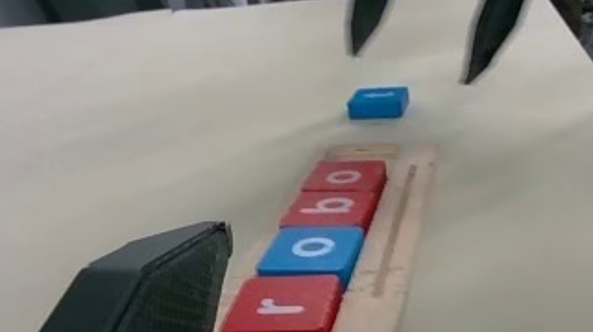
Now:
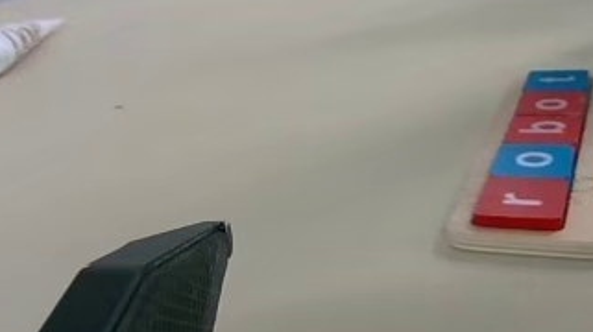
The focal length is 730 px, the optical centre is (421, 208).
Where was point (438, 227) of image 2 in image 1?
out of view
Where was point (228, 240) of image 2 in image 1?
on the gripper
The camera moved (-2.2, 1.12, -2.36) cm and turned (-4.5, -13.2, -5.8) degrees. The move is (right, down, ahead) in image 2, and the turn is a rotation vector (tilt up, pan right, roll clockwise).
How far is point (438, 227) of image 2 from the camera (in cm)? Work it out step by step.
In image 1: out of view, so can't triangulate
Depth by eye ≈ 24.6 cm
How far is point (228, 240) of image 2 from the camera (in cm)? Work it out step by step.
In image 1: it moves with the camera, so can't triangulate
Depth by eye ≈ 10.4 cm
